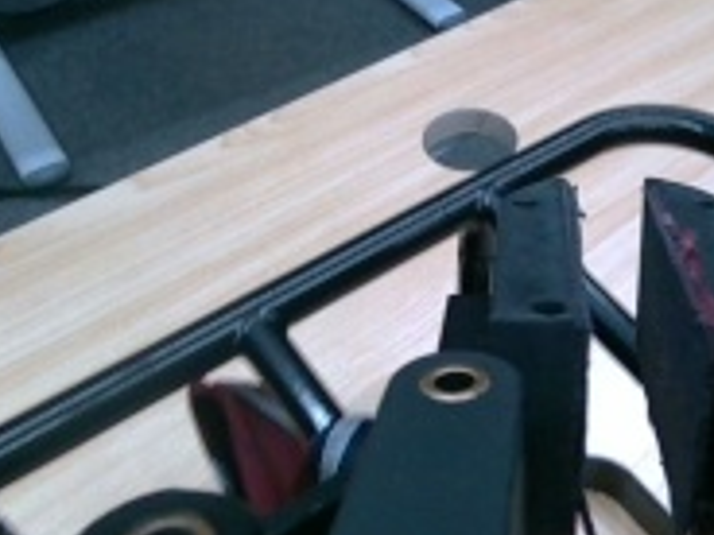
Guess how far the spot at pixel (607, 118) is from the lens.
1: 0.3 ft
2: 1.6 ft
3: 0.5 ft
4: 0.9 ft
3
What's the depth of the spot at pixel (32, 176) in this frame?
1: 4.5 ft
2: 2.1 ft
1
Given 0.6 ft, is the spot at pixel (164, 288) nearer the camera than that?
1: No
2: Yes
1
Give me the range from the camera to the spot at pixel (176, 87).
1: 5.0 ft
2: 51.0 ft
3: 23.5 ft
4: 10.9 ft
1
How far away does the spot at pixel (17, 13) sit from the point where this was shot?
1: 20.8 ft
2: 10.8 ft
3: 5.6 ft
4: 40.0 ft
3
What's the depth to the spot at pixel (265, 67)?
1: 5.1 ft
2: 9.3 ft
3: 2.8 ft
1
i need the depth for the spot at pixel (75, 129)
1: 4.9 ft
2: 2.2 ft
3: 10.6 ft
1
